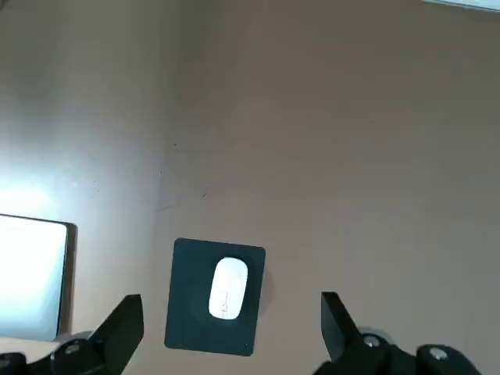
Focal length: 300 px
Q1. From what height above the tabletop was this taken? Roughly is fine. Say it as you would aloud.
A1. twenty-one inches

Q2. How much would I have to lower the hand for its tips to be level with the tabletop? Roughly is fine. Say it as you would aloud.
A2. fifteen inches

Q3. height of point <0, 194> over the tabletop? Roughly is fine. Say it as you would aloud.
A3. zero inches

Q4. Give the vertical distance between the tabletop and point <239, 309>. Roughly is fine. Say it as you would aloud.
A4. one inch

